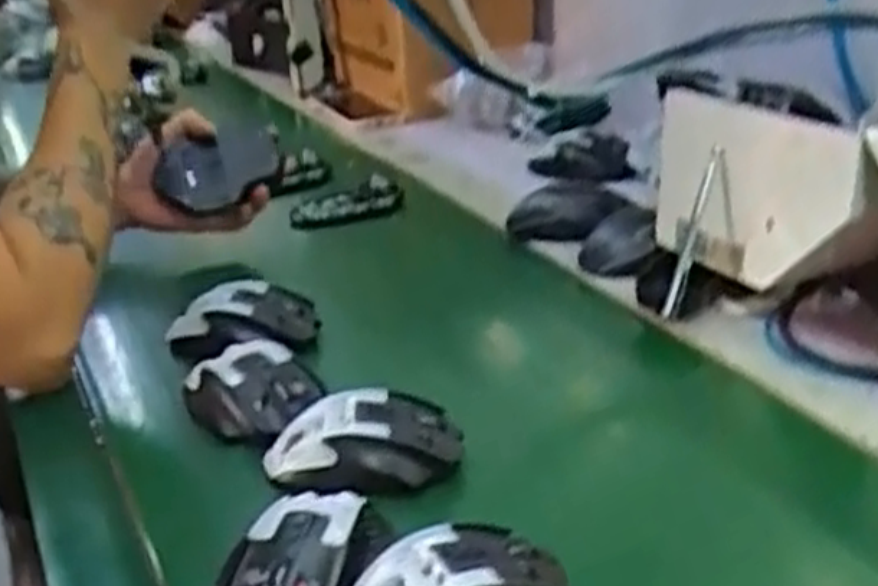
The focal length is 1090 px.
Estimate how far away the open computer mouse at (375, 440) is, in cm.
65.7
